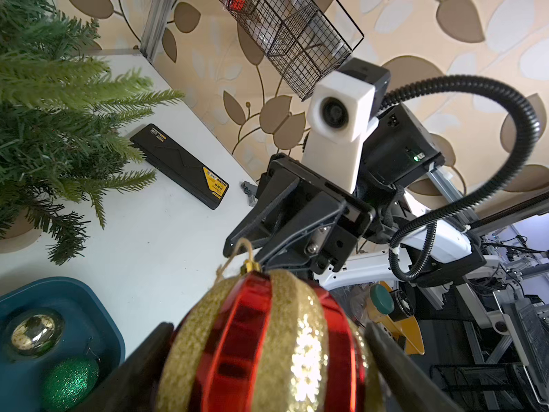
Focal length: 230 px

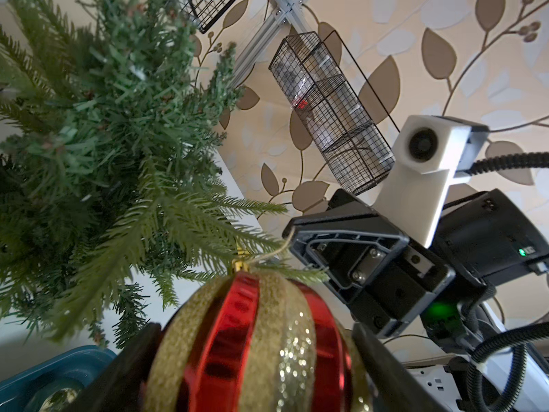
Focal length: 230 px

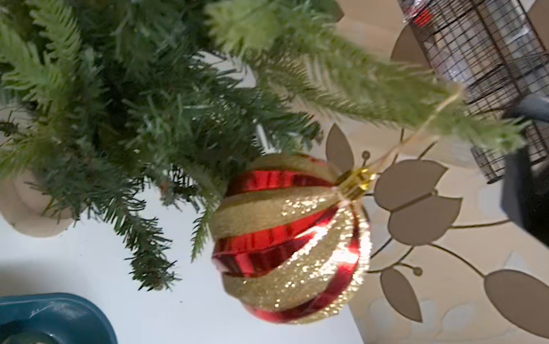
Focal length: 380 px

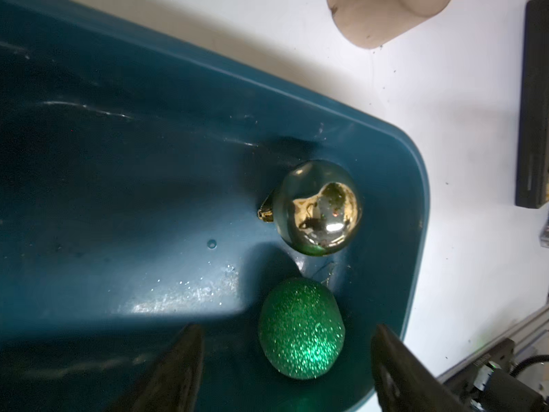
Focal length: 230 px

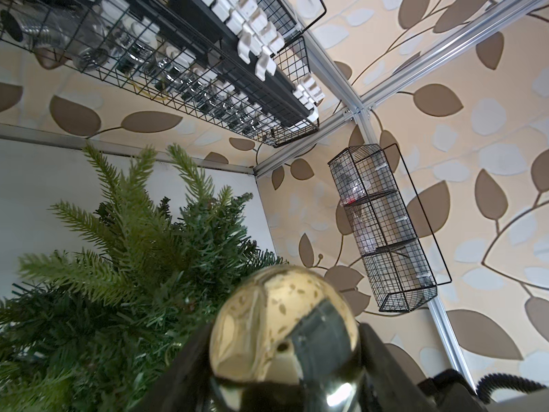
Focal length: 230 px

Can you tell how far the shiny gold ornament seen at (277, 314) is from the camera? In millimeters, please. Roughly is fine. 71
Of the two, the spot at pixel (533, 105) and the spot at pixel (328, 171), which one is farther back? spot at pixel (328, 171)
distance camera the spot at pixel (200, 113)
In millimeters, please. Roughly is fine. 268
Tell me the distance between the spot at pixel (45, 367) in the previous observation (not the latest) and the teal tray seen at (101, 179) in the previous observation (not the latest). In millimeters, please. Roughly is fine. 97
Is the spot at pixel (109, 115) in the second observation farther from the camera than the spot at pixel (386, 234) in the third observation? no
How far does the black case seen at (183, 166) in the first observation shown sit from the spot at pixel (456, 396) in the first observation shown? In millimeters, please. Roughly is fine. 3347
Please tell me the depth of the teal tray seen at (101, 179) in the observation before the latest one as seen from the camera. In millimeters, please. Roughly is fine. 127
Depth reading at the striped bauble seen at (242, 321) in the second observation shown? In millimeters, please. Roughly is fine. 68
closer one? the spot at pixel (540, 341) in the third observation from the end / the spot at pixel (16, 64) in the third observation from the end spot at pixel (16, 64) in the third observation from the end
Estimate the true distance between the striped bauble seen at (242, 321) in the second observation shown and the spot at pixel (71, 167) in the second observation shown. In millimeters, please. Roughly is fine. 106
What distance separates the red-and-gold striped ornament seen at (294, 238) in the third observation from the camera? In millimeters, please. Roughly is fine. 177
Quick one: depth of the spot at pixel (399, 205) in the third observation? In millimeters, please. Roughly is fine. 762
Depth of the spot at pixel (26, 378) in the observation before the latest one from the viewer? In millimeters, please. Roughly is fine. 123
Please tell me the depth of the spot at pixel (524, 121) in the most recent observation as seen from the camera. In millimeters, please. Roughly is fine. 472
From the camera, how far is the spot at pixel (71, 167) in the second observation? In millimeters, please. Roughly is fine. 102
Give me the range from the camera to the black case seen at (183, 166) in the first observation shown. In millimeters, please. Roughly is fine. 574
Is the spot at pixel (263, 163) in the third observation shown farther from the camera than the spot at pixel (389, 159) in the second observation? no
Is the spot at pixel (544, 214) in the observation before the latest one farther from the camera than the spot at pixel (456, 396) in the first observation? no
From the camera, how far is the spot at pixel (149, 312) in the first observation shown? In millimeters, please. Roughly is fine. 405
